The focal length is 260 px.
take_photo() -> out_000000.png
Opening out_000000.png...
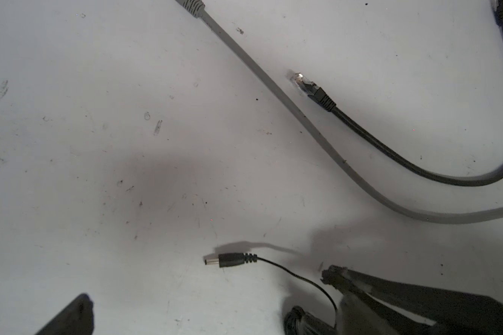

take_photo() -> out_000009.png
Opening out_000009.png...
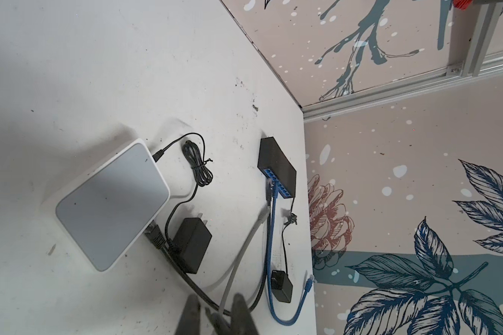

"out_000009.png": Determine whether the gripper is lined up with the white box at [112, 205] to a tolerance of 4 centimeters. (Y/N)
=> N
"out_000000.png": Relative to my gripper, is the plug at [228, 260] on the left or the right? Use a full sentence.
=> Relative to the end effector, the plug at [228, 260] falls on the right.
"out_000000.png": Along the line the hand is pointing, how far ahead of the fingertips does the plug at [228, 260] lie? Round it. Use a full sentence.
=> The approach depth from the fingertips to the plug at [228, 260] is about 6 centimeters.
